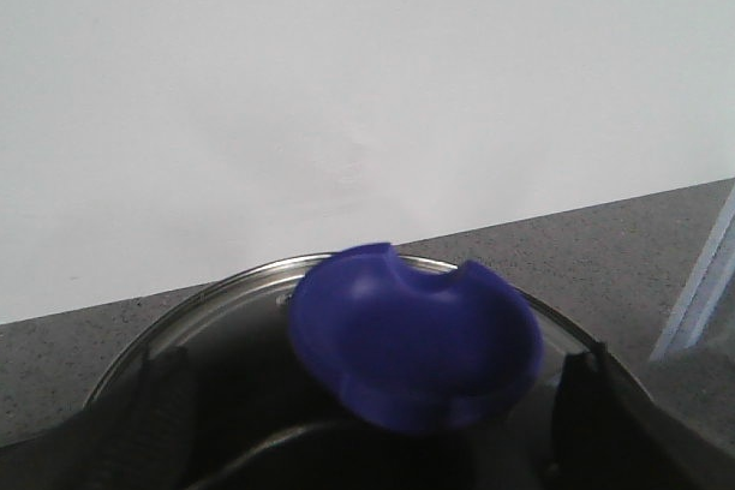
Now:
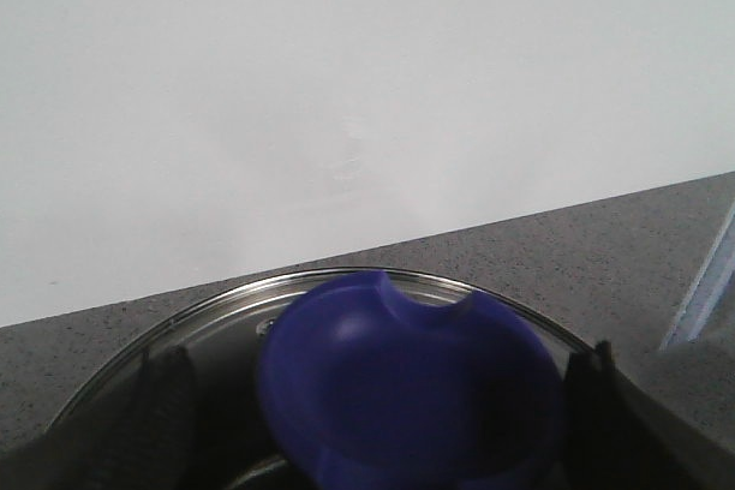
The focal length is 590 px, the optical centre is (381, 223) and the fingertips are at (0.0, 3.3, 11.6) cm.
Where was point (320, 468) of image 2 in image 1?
[342, 388]
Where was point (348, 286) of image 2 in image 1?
[361, 254]
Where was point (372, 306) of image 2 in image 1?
[381, 273]
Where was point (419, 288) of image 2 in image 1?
[420, 265]
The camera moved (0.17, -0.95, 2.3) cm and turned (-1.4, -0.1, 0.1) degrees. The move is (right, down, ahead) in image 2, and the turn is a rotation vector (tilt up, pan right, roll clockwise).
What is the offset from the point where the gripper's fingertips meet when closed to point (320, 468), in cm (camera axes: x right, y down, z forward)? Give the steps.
Match in image 1: (342, 388)
Lens distortion: small
Corrected for the turn = (342, 388) rotated by (1.4, 0.1, -0.1) degrees = (344, 373)
Parallax in y = 373 - 468 = -95 px
Pixels from centre = 373 - 223 = 150 px
Depth = (focal length * move down - pixels from centre * move ahead) / parallax = (590 * (-0.95) - 150 * 2.3) / (-95) = (-560.5 - 345) / (-95) = -905.5 / (-95) = 9.5 cm
Right of the camera = (x - centre x) * depth / focal length = (320 - 381) * 9.5 / 590 = -1.0 cm
Down from the camera = (y - centre y) * depth / focal length = (468 - 223) * 9.5 / 590 = 3.9 cm
From the fingertips = (right, down, depth) - fingertips = (-1.0, 3.9, 9.5) - (0.0, 3.3, 11.6) = (-1.0, 0.6, -2.1) cm
Between the fingers? yes
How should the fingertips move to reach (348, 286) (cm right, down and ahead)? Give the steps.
Match in image 1: (361, 254)
Lens distortion: small
Corrected for the turn = (361, 254) rotated by (1.4, 0.1, -0.1) degrees = (362, 240)
Parallax in y = 240 - 286 = -46 px
Pixels from centre = 240 - 223 = 17 px
Depth = (focal length * move down - pixels from centre * move ahead) / parallax = (590 * (-0.95) - 17 * 2.3) / (-46) = (-560.5 - 39.1) / (-46) = -599.6 / (-46) = 13.0 cm
Right of the camera = (x - centre x) * depth / focal length = (348 - 381) * 13.0 / 590 = -0.7 cm
Down from the camera = (y - centre y) * depth / focal length = (286 - 223) * 13.0 / 590 = 1.4 cm
From the fingertips = (right, down, depth) - fingertips = (-0.7, 1.4, 13.0) - (0.0, 3.3, 11.6) = (-0.7, -1.9, 1.4) cm
Between the fingers? no
